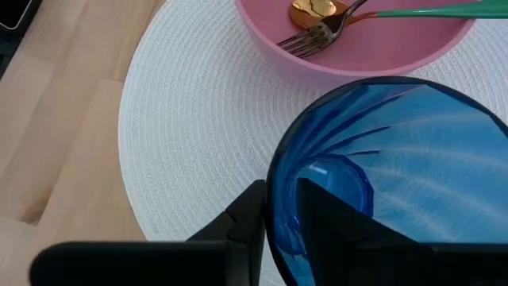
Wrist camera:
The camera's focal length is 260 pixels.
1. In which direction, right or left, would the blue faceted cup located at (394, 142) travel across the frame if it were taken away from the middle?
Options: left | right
right
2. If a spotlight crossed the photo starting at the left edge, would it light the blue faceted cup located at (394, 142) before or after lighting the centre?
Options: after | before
after
